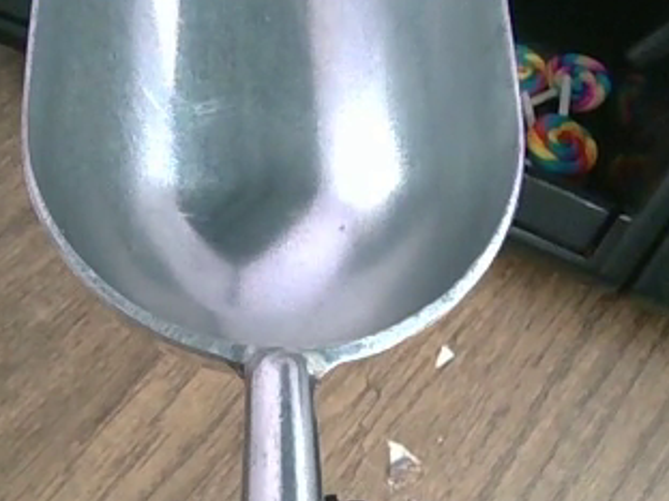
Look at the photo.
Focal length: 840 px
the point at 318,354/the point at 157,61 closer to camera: the point at 318,354
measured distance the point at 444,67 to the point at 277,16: 1 in
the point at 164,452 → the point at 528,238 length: 5 in
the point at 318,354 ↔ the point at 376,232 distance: 1 in
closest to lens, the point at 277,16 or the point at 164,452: the point at 277,16
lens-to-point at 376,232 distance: 4 in
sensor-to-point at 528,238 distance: 11 in
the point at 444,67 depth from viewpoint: 4 in
